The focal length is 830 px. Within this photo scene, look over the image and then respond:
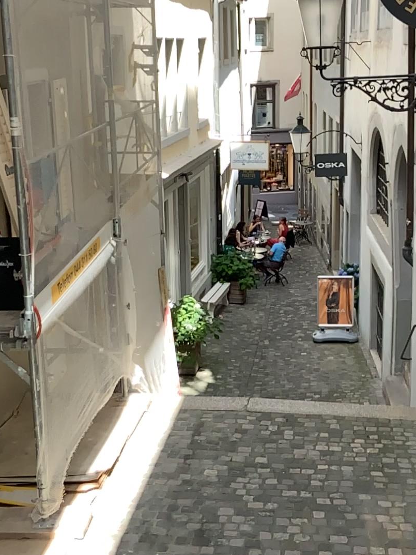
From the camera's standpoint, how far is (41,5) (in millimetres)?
4635

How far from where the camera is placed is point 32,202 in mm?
4788

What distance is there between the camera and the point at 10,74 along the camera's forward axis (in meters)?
4.61

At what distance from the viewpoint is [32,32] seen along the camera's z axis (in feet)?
15.1
